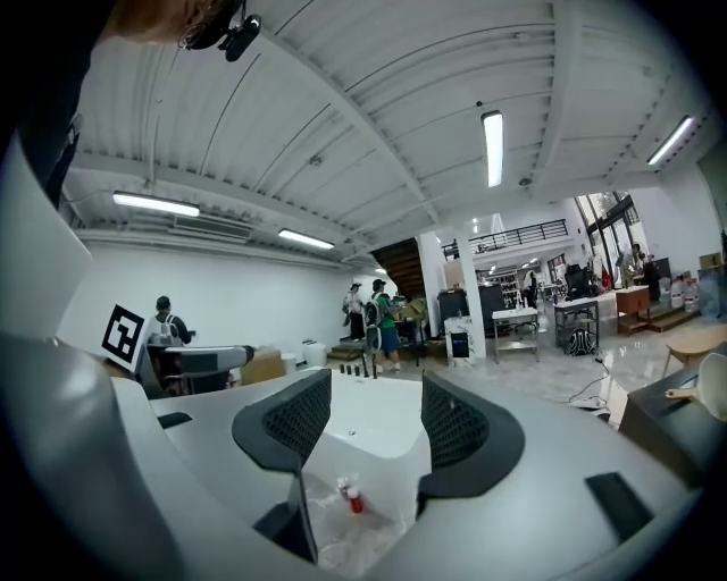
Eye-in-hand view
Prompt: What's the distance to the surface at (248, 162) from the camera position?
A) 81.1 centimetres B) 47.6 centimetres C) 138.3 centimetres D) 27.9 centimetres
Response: C

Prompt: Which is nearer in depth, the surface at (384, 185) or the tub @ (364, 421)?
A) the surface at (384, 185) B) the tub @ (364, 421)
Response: B

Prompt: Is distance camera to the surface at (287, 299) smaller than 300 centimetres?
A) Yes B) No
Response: B

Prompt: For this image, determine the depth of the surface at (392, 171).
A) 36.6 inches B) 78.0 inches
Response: B

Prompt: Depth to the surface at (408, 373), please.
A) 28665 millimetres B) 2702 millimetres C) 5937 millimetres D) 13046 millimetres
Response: B

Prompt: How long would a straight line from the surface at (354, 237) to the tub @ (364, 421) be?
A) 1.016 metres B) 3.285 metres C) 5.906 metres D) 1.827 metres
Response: B

